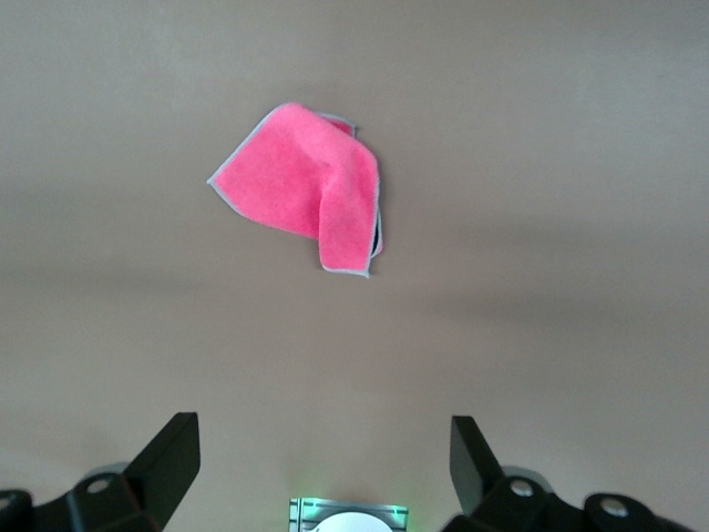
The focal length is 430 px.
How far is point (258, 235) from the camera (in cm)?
55.8
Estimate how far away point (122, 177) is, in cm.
53.7
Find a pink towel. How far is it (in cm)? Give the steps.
Pixel: (301, 176)
Edge pixels: (247, 137), (380, 223)
Size in the image = √((380 − 247)² + (223 − 137)²) = 158 px
Actual size ≈ 19.3 cm
Distance = focal length × actual size ÷ size in the image = 430 × 19.3 ÷ 158 = 52.5 cm
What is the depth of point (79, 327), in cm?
60.5
